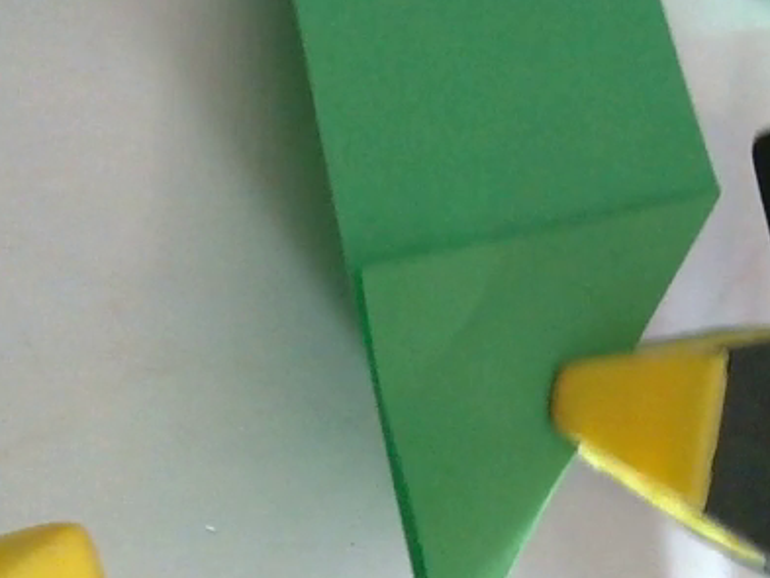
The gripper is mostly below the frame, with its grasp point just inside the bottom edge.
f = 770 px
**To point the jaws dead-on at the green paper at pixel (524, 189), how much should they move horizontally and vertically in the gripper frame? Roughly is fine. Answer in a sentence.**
The horizontal and vertical correction to target the green paper at pixel (524, 189) is 14 millimetres to the right and 9 millimetres up.

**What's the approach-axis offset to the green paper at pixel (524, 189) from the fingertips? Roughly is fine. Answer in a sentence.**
Along the gripper's pointing direction, the green paper at pixel (524, 189) lies ahead of the fingertips by 111 millimetres.

